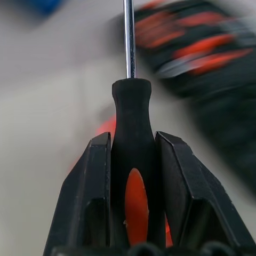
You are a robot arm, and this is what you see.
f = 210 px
Based on this photo, what's the distance between pixel column 143, row 102 and the screwdriver at column 132, row 160, in cm?
My estimate is 2.9 centimetres.
Tell me the distance between the camera and pixel column 138, row 240. Report lengths in cm.
About 7.1 centimetres.
is the screwdriver at column 132, row 160 further away than 10 centimetres from cam
no
distance camera pixel column 128, row 173
Report lengths in cm.
Pixel column 128, row 173 sits about 7.9 centimetres away.
Could you estimate how far pixel column 143, row 102 is from the camera, in cm?
9.7 centimetres.
